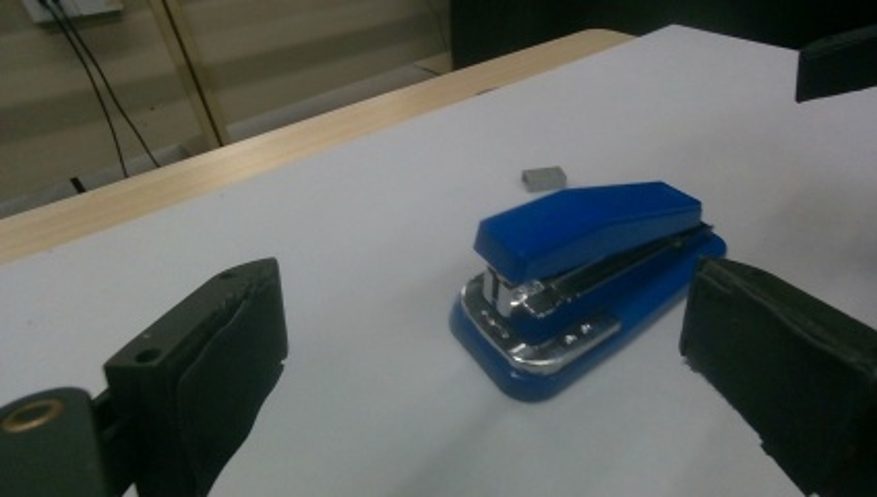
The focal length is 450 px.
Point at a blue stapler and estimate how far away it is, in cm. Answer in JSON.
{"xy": [592, 251], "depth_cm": 16.1}
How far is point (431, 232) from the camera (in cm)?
24.4
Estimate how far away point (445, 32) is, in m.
1.68
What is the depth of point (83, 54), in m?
1.01
